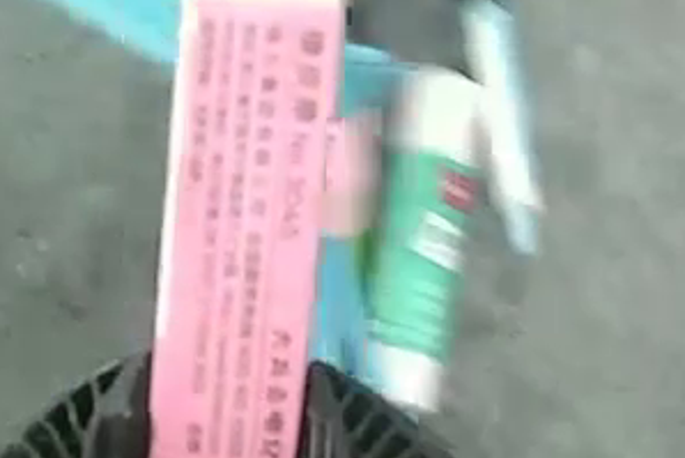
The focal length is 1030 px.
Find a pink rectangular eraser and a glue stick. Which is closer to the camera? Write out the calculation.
Pink rectangular eraser: pixel (258, 72), depth ~ 11.9 cm
Glue stick: pixel (437, 107), depth ~ 25.6 cm
Depths: 11.9 < 25.6
Answer: pink rectangular eraser
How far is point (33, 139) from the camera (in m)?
0.25
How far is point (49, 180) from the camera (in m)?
0.25
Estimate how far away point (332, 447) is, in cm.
11.9
